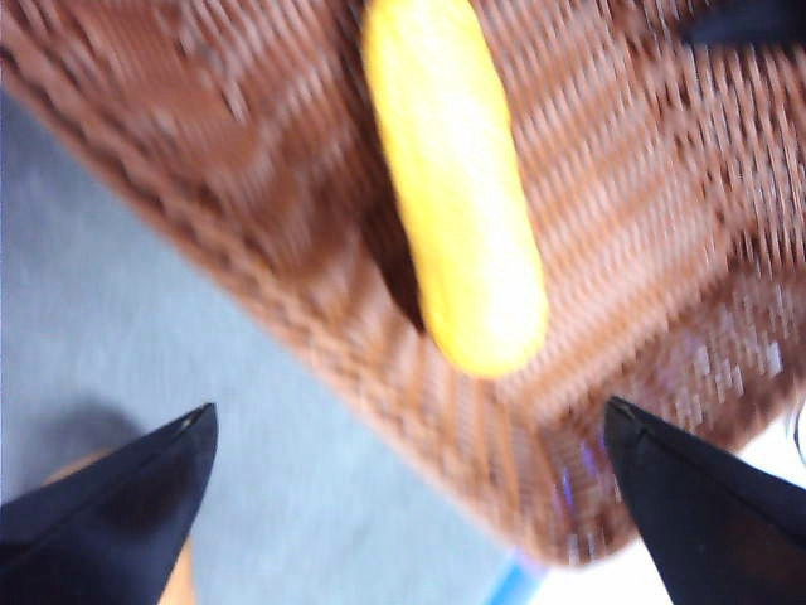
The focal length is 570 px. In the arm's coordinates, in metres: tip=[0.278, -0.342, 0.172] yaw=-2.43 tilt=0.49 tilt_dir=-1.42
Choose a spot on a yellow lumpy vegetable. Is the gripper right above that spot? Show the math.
Yellow lumpy vegetable: at (435, 85)
Spot straight below the gripper: (325, 373)
Gap right in the picture ≈ 0.027 m
Gap up in the picture ≈ 0.109 m
Picture right, in the arm's axes = (cos(yaw), sin(yaw)) = (cos(-2.43), sin(-2.43)) = (-0.757, -0.653)
Picture up, in the arm's axes = (-sin(yaw), cos(yaw)) = (0.653, -0.757)
Move = gap right · picture right + gap up · picture up = 0.027 · (-0.757, -0.653) + 0.109 · (0.653, -0.757) = (0.051, -0.100) m
Goal = tip + move = (0.278, -0.342) + (0.051, -0.100) = (0.329, -0.442) m
Length of the move = √(0.051² + (-0.100)²) = 0.112 m
Lined up (within 0.02 m)? 0.112 ≥ 0.02, so no
